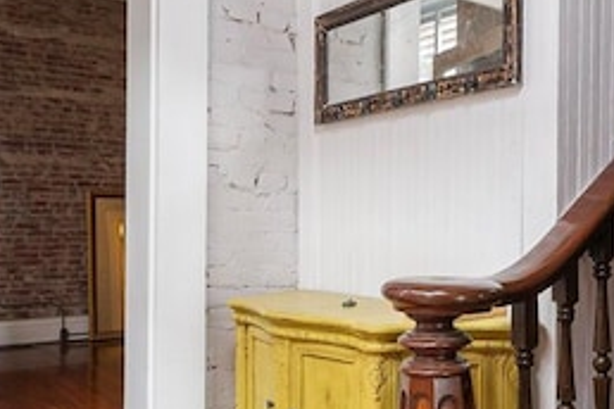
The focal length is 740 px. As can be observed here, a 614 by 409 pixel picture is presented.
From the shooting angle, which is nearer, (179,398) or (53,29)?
(179,398)

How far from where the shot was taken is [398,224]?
2261mm

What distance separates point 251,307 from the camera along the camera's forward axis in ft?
7.32

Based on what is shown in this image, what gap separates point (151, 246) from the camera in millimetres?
2420

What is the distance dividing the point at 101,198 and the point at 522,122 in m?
6.04

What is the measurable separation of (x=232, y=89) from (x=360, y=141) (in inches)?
19.4

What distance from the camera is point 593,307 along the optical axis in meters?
1.75

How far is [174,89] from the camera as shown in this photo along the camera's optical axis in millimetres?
2470

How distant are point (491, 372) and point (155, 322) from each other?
1150 mm

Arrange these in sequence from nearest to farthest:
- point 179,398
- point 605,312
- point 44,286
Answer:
point 605,312 → point 179,398 → point 44,286

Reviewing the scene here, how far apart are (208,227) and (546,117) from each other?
47.9 inches

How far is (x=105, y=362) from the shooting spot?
20.2ft

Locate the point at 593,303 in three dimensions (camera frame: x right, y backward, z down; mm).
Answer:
(723, -1757, 249)

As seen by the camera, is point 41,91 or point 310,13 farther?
point 41,91

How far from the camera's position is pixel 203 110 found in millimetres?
2507

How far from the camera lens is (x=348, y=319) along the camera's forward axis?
176 cm

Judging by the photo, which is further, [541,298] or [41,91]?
[41,91]

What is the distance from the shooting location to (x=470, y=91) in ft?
6.47

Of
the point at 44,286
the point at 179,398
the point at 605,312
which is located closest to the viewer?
the point at 605,312

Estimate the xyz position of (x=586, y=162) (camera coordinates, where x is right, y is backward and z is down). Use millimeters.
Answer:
(707, -1781, -105)

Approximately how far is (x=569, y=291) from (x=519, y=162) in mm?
396

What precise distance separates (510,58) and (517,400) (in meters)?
0.85

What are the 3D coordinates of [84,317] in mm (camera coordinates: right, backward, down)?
(-2040, -7258, 1080)
